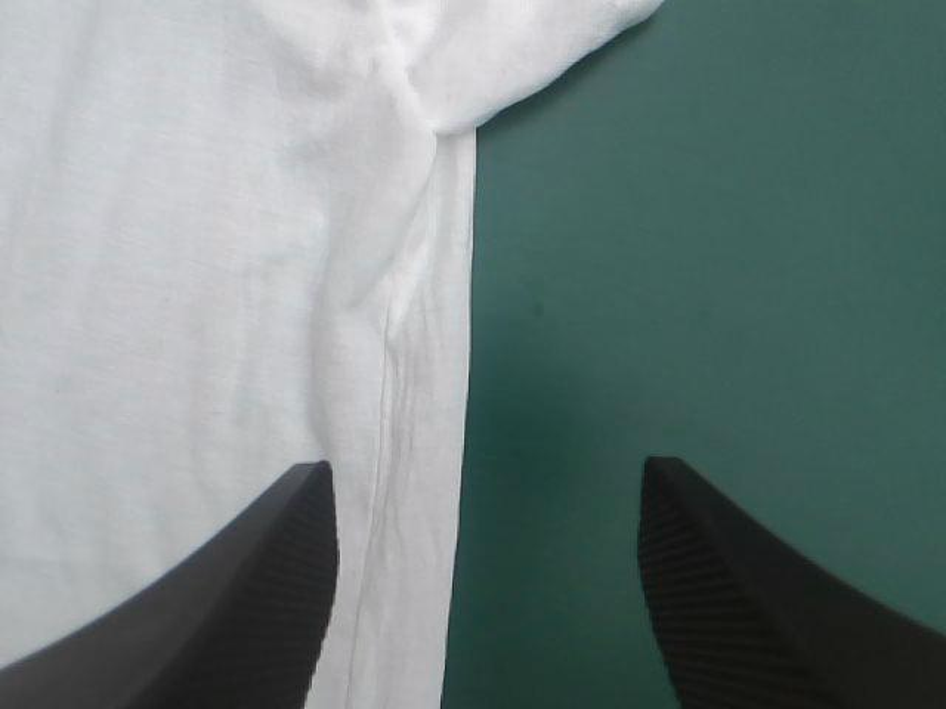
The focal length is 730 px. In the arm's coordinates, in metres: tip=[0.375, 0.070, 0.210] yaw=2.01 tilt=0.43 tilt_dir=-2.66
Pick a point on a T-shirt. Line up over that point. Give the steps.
T-shirt: pixel (238, 176)
Where the gripper would land: (480, 441)
Gap right in the picture ≈ -0.084 m
Gap up in the picture ≈ 0.088 m
Picture right, in the arm's axes = (cos(yaw), sin(yaw)) = (cos(2.01), sin(2.01)) = (-0.425, 0.905)
Picture up, in the arm's axes = (-sin(yaw), cos(yaw)) = (-0.905, -0.425)
Move = gap right · picture right + gap up · picture up = -0.084 · (-0.425, 0.905) + 0.088 · (-0.905, -0.425) = (-0.044, -0.113) m
New position = tip + move = (0.375, 0.070) + (-0.044, -0.113) = (0.331, -0.043) m
Distance to move = √((-0.044)² + (-0.113)²) = 0.121 m
Lined up before moving (within 0.02 m)? 0.121 ≥ 0.02, so no
